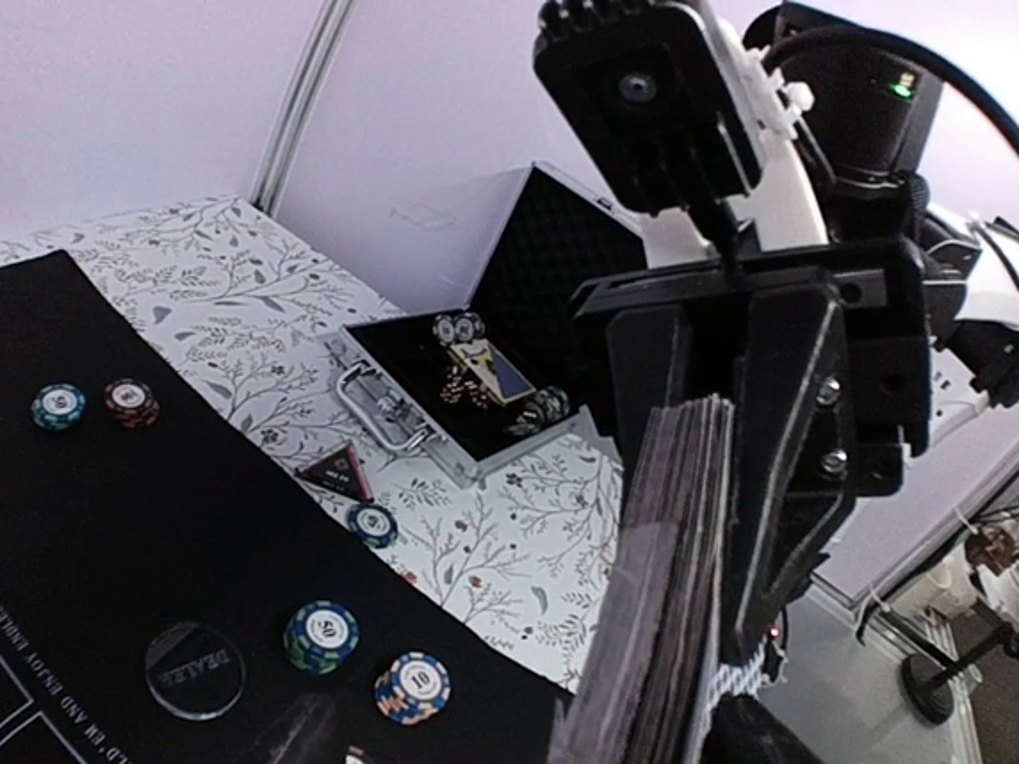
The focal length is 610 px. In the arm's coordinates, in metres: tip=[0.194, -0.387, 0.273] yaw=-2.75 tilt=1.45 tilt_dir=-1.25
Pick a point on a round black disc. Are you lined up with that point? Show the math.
Round black disc: at (195, 668)
Going straight down, the gripper lands at: (525, 726)
Gap right in the image ~ -0.077 m
Gap up in the image ~ 0.117 m
Image right, in the arm's axes = (cos(yaw), sin(yaw)) = (cos(-2.75), sin(-2.75)) = (-0.924, -0.382)
Image up, in the arm's axes = (-sin(yaw), cos(yaw)) = (0.382, -0.924)
Move = gap right * image right + gap up * image up = -0.077 * (-0.924, -0.382) + 0.117 * (0.382, -0.924) = (0.116, -0.079) m
Goal = tip + move = (0.194, -0.387) + (0.116, -0.079) = (0.310, -0.466) m
Distance to move = sqrt(0.116**2 + (-0.079)**2) = 0.140 m
Lined up (within 0.02 m)? 0.140 >= 0.02, so no
